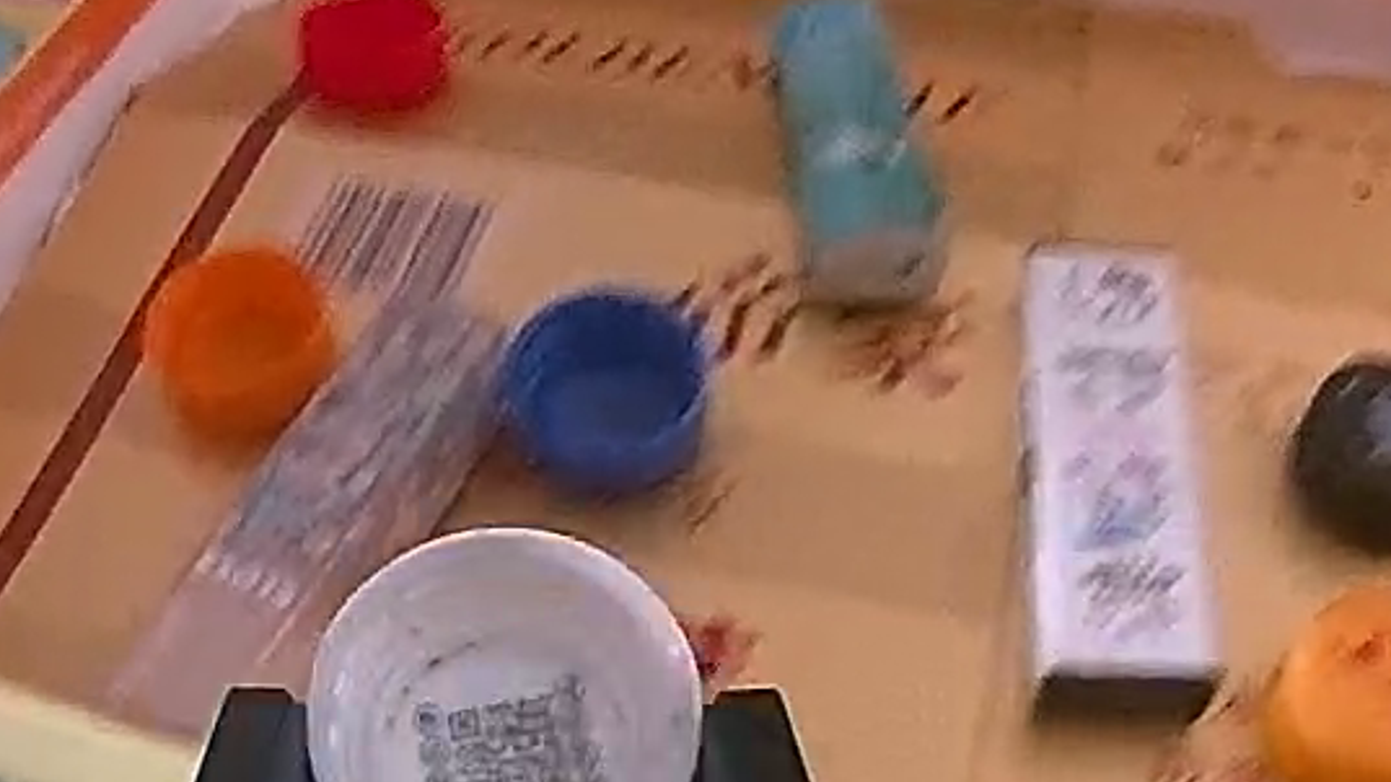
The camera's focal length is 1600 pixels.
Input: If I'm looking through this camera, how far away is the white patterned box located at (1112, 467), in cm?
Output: Roughly 21.5 cm from the viewpoint.
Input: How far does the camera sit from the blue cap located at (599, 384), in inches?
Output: Roughly 9.4 in.
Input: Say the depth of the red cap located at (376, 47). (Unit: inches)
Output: Roughly 11.9 in.
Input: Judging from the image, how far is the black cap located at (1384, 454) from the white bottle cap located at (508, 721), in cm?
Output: Roughly 15.8 cm in a straight line.
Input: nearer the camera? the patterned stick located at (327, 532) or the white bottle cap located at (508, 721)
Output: Looks like the white bottle cap.
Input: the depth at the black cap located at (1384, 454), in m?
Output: It's about 0.211 m away.
